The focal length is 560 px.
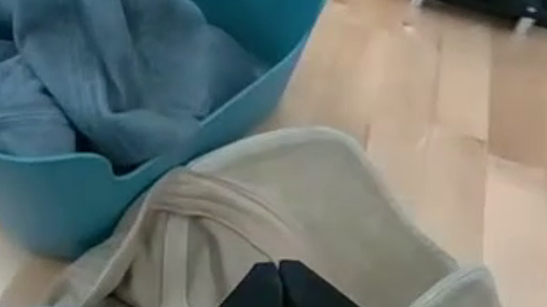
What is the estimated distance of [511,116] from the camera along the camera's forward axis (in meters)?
0.497

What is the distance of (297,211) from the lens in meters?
0.386

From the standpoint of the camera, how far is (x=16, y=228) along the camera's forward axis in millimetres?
309

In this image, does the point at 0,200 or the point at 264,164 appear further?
the point at 264,164

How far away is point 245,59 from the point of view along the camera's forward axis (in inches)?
17.24

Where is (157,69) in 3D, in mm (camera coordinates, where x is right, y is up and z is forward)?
(-69, 49, 327)

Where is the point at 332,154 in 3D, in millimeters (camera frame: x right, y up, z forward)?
(39, -1, 393)

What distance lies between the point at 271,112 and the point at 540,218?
213mm

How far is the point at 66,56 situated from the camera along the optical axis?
27.2 centimetres

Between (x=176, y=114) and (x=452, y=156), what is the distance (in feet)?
0.772

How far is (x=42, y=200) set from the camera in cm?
27.2

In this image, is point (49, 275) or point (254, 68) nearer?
point (49, 275)

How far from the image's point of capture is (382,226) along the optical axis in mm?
392

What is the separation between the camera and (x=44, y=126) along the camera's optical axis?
0.881 feet

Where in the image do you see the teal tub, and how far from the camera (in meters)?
(54,200), 0.273 meters

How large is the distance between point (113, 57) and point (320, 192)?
0.176 metres

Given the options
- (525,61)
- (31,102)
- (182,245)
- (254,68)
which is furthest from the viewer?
(525,61)

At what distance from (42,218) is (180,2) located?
5.79 inches
